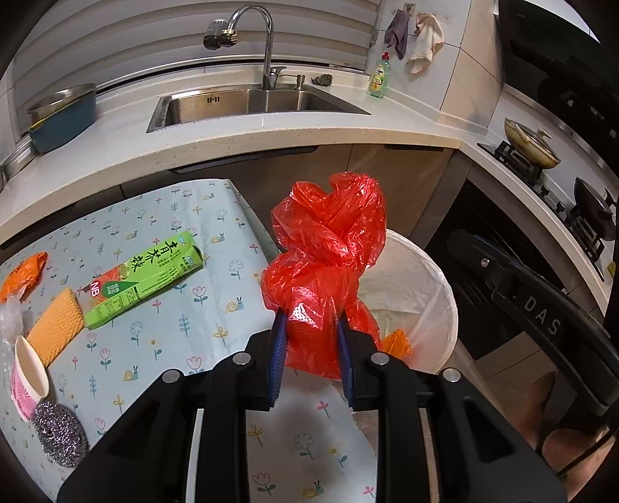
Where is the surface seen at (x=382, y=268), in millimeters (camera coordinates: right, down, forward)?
(129, 32, 412)

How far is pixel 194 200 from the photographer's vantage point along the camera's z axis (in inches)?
13.19

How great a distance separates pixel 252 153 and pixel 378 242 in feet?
1.143

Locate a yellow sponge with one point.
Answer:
(55, 329)

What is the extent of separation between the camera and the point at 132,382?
154 mm

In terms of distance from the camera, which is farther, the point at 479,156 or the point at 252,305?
the point at 479,156

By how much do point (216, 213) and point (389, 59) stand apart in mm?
1083

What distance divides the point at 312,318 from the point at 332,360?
27mm

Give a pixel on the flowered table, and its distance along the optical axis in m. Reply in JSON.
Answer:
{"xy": [185, 332], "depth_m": 0.202}

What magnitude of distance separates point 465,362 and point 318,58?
5.288ft

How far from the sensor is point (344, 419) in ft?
0.559

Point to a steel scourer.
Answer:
(57,433)

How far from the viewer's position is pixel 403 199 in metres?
0.812

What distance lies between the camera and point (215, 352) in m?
0.195

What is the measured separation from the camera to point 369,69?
0.923 metres

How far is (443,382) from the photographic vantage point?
0.192ft

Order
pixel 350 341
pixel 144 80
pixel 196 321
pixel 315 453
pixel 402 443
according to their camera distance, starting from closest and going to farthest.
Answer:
1. pixel 402 443
2. pixel 350 341
3. pixel 315 453
4. pixel 196 321
5. pixel 144 80

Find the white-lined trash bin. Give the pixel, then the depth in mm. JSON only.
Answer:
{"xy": [433, 286], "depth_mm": 339}

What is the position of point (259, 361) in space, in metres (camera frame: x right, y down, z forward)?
(-0.018, 0.040, 0.078)

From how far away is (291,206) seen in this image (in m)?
0.163

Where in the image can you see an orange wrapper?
(23,271)

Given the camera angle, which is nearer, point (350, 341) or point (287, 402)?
point (350, 341)

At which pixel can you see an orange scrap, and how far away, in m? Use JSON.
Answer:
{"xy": [397, 344], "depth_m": 0.348}
